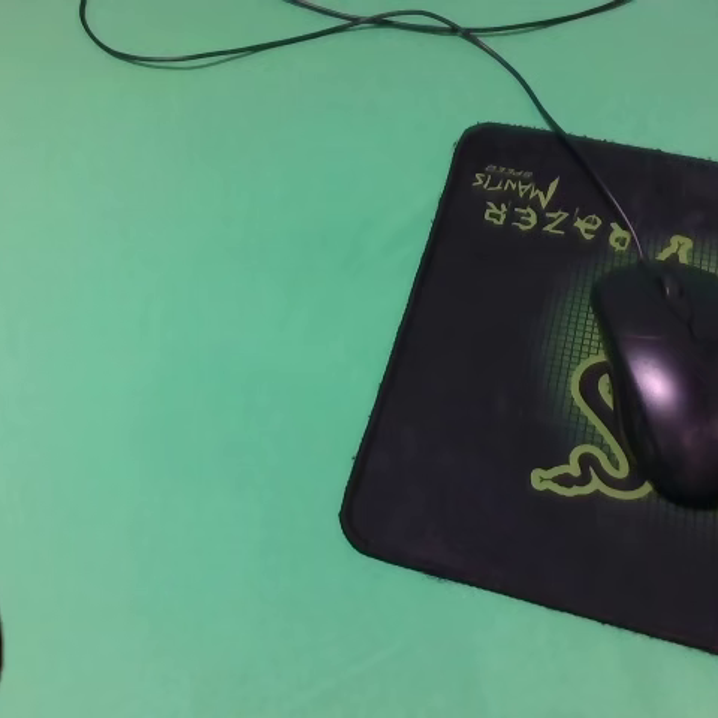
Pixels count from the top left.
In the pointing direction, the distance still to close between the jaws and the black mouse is 0.247 metres.
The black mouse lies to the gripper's right.
